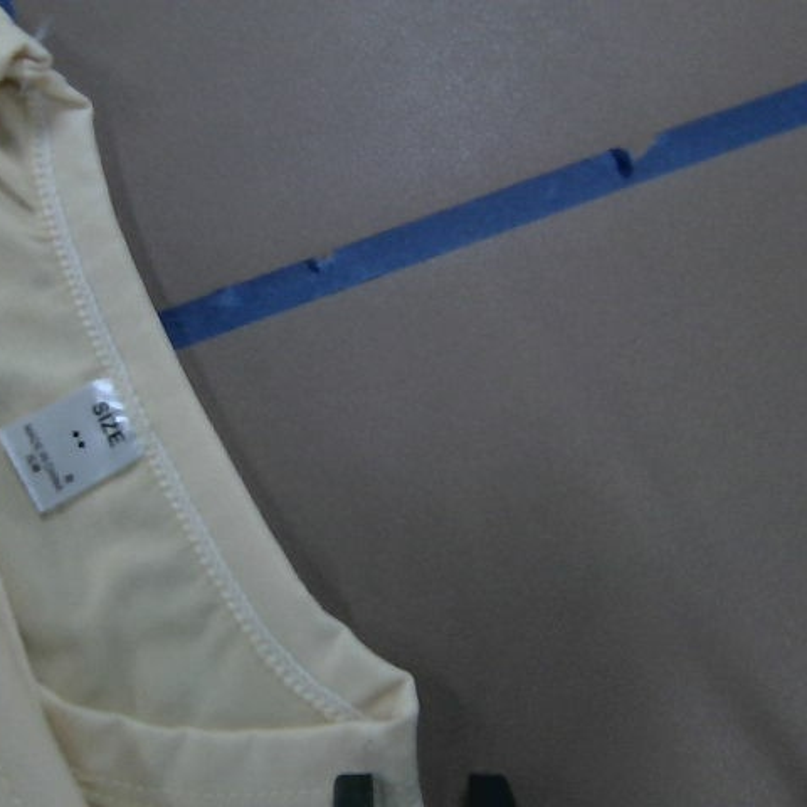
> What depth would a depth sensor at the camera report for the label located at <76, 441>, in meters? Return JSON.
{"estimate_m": 0.171}
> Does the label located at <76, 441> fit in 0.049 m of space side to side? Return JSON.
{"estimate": true}
